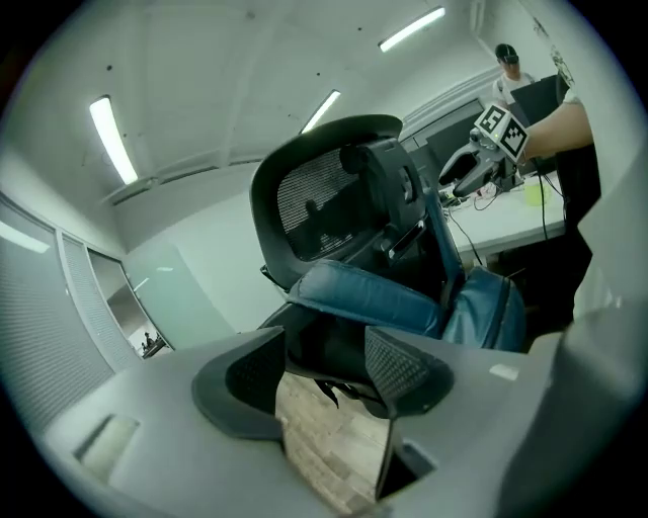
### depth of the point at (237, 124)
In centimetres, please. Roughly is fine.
About 189 centimetres.

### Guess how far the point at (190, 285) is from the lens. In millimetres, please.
It's about 1924 millimetres away.

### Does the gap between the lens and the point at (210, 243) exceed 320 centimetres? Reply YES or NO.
NO

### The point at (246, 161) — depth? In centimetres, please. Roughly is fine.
Looks like 289 centimetres.

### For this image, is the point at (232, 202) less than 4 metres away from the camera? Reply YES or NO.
YES

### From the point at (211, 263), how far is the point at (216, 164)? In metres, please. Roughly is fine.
Looks like 2.01 metres.

